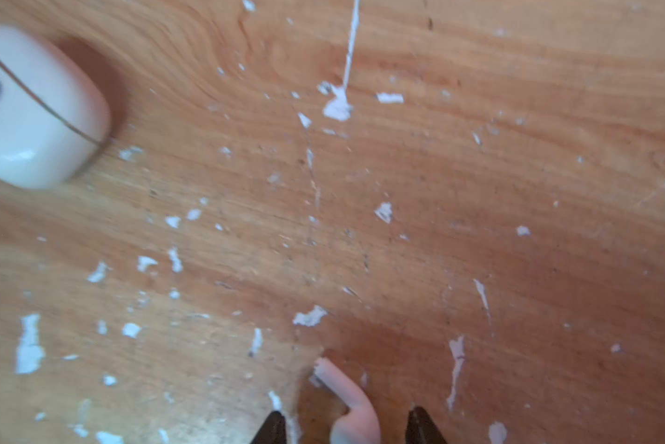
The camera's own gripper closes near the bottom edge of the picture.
Question: How far do I need to slide sideways to line up with the loose earbud in millimetres? Reply in plain English.
Answer: Measured left/right from the fingertips, the loose earbud sits 3 mm right.

Question: camera to the loose earbud distance pls
Give it in millimetres. Reply in plain English.
Answer: The depth of the loose earbud is 101 mm.

